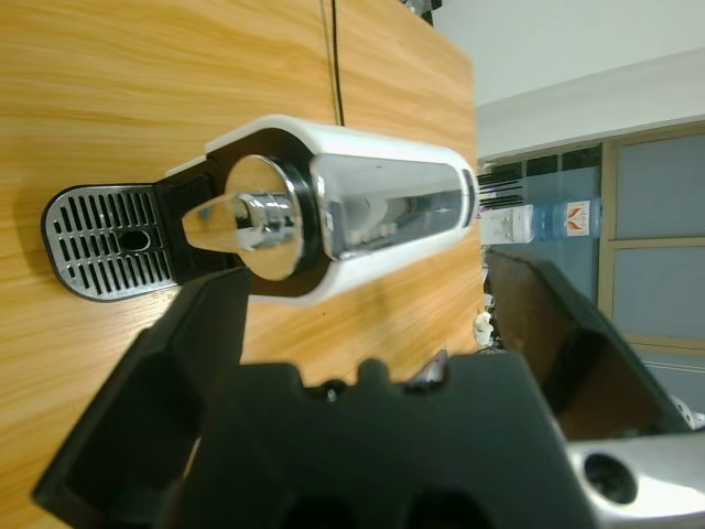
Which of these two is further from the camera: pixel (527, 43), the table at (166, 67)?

pixel (527, 43)

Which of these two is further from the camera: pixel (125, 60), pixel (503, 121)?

pixel (503, 121)

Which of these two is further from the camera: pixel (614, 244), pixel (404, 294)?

pixel (614, 244)

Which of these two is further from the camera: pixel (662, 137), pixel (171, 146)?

pixel (662, 137)

